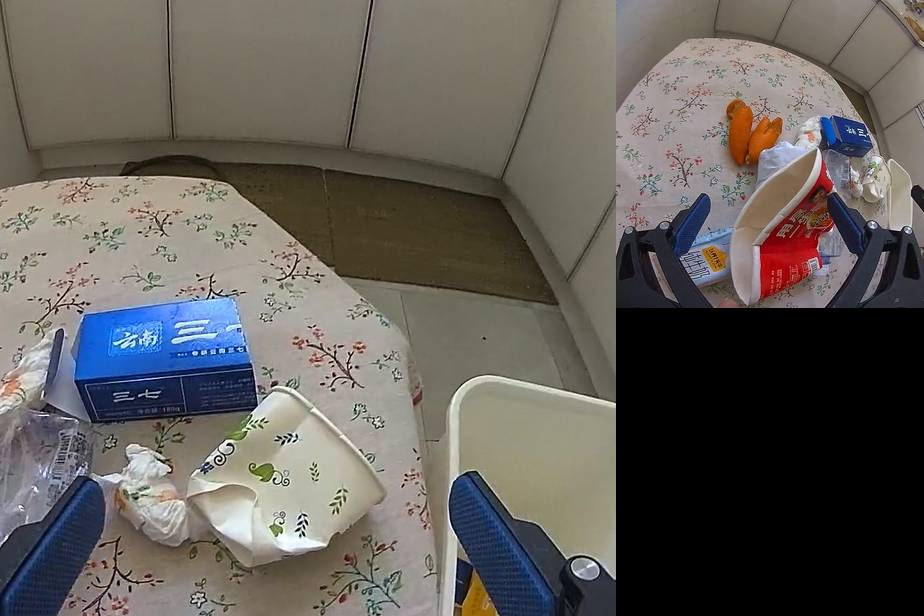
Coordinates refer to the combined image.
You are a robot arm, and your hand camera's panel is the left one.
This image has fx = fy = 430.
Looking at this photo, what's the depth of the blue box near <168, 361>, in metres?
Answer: 0.240 m.
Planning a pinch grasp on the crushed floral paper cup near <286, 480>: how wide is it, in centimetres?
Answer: 8.1 cm.
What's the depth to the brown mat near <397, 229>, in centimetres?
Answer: 83.9 cm.
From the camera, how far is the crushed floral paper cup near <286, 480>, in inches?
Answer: 8.5 in.
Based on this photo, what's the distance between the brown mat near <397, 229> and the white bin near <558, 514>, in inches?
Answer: 25.3 in.
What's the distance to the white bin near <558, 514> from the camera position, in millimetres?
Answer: 374 mm.
